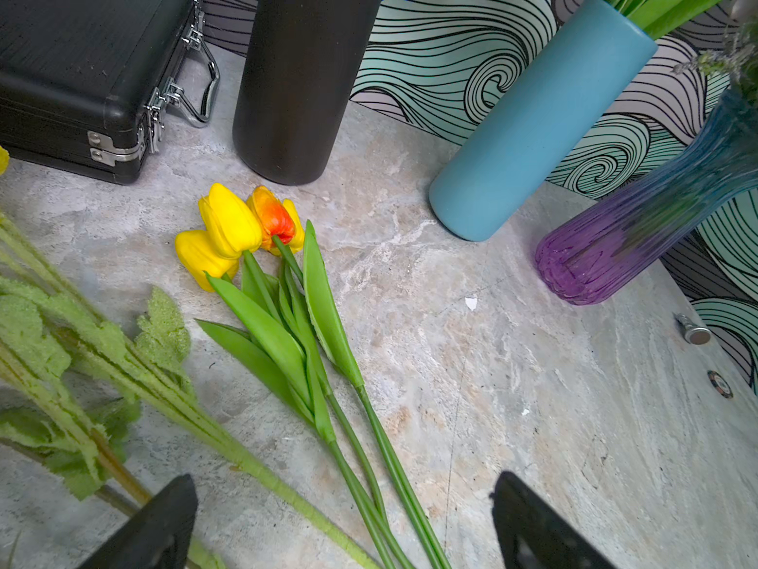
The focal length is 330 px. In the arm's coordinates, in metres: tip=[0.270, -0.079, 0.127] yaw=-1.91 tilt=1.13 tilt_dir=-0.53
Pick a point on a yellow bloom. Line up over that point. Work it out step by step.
Yellow bloom: at (196, 252)
Spot straight below the gripper: (263, 516)
Gap right in the image ≈ -0.072 m
Gap up in the image ≈ 0.142 m
Image right, in the arm's axes = (cos(yaw), sin(yaw)) = (cos(-1.91), sin(-1.91)) = (-0.333, -0.943)
Image up, in the arm's axes = (-sin(yaw), cos(yaw)) = (0.943, -0.333)
Move = gap right * image right + gap up * image up = -0.072 * (-0.333, -0.943) + 0.142 * (0.943, -0.333) = (0.158, 0.021) m
Goal = tip + move = (0.270, -0.079) + (0.158, 0.021) = (0.428, -0.058) m
Distance to move = sqrt(0.158^2 + 0.021^2) = 0.159 m
Lined up already (within 0.02 m)? 0.159 >= 0.02, so no
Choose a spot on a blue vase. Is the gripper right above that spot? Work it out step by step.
Blue vase: at (601, 49)
Spot straight below the gripper: (263, 516)
Gap right in the image ≈ 0.195 m
Gap up in the image ≈ 0.292 m
Image right, in the arm's axes = (cos(yaw), sin(yaw)) = (cos(-1.91), sin(-1.91)) = (-0.333, -0.943)
Image up, in the arm's axes = (-sin(yaw), cos(yaw)) = (0.943, -0.333)
Move = gap right * image right + gap up * image up = 0.195 * (-0.333, -0.943) + 0.292 * (0.943, -0.333) = (0.210, -0.281) m
Goal = tip + move = (0.270, -0.079) + (0.210, -0.281) = (0.480, -0.360) m
Distance to move = sqrt(0.210^2 + (-0.281)^2) = 0.351 m
Lined up (within 0.02 m)? 0.351 >= 0.02, so no
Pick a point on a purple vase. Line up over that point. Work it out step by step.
Purple vase: at (646, 226)
Spot straight below the gripper: (263, 516)
Gap right in the image ≈ 0.363 m
Gap up in the image ≈ 0.252 m
Image right, in the arm's axes = (cos(yaw), sin(yaw)) = (cos(-1.91), sin(-1.91)) = (-0.333, -0.943)
Image up, in the arm's axes = (-sin(yaw), cos(yaw)) = (0.943, -0.333)
Move = gap right * image right + gap up * image up = 0.363 * (-0.333, -0.943) + 0.252 * (0.943, -0.333) = (0.117, -0.426) m
Goal = tip + move = (0.270, -0.079) + (0.117, -0.426) = (0.387, -0.505) m
Distance to move = sqrt(0.117^2 + (-0.426)^2) = 0.442 m
Lined up already (within 0.02 m)? 0.442 >= 0.02, so no
